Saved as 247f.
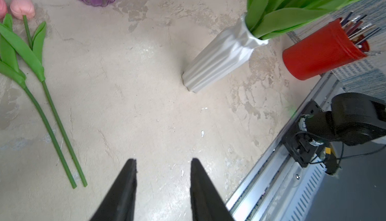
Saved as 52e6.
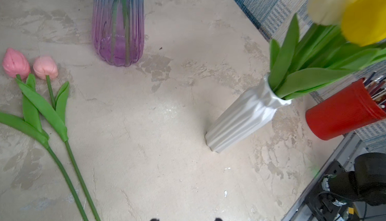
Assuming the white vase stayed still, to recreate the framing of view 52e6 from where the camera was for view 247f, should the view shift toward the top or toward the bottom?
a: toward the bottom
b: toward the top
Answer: b: toward the top
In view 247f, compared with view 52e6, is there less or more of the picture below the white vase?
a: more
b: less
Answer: a: more
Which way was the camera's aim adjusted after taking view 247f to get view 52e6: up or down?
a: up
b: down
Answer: a: up
